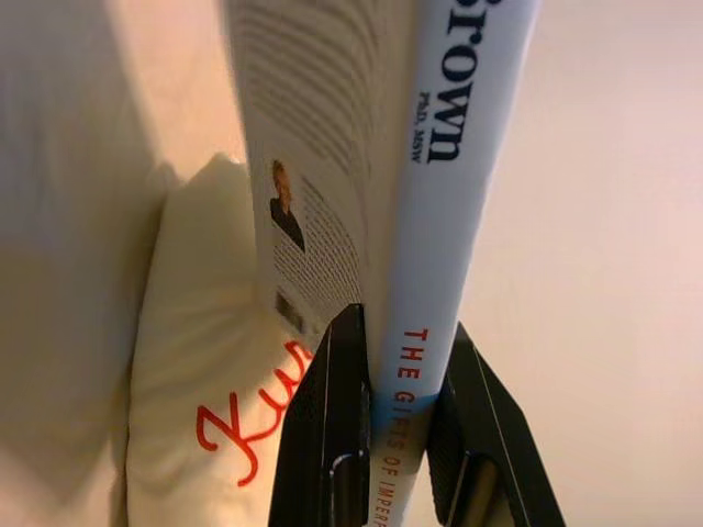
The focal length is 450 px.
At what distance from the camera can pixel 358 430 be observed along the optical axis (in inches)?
2.57

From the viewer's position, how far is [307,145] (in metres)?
0.12

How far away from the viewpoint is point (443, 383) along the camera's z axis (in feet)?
0.24

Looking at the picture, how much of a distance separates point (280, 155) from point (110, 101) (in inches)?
4.57

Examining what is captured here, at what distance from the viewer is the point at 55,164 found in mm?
170

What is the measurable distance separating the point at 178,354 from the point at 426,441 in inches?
7.22

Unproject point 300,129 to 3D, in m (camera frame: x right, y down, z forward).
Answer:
(-0.013, -0.033, 0.114)

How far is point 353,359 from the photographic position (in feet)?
0.25

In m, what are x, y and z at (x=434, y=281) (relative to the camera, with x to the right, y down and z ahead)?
(0.011, 0.003, 0.062)

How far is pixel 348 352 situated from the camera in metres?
0.08

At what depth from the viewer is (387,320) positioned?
66mm

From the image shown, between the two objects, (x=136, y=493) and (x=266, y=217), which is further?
(x=136, y=493)

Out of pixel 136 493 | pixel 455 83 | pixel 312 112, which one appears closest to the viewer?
pixel 455 83

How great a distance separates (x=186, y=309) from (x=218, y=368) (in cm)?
3.6

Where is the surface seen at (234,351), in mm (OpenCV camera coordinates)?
(-61, 49, 231)

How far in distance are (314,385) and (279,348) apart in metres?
0.17

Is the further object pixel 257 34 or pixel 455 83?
pixel 257 34

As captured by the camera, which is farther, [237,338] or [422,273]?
[237,338]

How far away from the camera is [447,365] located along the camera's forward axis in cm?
7.1

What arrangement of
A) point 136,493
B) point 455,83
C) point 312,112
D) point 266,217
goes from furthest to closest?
point 136,493
point 266,217
point 312,112
point 455,83

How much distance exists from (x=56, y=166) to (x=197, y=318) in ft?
0.33

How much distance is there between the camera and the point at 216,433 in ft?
0.73

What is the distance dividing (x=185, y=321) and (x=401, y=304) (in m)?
0.20
